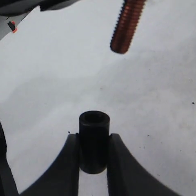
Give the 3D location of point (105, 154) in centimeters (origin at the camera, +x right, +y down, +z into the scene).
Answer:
(0.4, 3.1, 11.3)

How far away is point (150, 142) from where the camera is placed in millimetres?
258

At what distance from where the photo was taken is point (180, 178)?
22.7 centimetres

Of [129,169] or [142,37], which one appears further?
[142,37]

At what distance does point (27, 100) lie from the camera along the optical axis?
1.351 feet

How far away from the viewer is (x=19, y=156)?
1.159 feet

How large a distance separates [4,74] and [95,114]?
18.11 inches

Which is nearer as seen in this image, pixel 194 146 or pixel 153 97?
pixel 194 146

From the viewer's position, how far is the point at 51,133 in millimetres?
342

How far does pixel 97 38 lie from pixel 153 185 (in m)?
0.360

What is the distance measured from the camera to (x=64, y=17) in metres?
0.487

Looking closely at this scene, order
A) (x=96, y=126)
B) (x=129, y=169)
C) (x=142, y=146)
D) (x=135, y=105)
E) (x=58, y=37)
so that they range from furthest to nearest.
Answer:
(x=58, y=37), (x=135, y=105), (x=142, y=146), (x=96, y=126), (x=129, y=169)

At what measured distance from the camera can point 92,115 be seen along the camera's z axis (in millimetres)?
114

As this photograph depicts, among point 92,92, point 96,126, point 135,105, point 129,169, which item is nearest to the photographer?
point 129,169

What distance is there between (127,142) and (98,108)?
0.074 meters

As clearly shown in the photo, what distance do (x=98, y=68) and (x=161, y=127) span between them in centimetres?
15.7

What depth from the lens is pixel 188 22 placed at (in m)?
0.311

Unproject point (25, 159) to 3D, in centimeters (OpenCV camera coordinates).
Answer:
(-12.3, 10.5, 34.4)

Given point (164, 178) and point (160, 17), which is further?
point (160, 17)

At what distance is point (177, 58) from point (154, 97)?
0.222 ft

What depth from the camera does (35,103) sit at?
1.302 feet

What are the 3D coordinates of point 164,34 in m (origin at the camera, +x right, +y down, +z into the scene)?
(0.107, -0.102, 0.322)

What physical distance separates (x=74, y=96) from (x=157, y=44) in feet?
0.536
